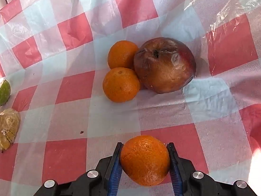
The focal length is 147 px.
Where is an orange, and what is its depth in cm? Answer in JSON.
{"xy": [145, 160], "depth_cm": 9.1}
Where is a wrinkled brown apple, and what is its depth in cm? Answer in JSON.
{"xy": [164, 64], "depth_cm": 13.1}
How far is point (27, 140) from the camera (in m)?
0.144
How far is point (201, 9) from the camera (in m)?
0.131
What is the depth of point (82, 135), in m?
0.147
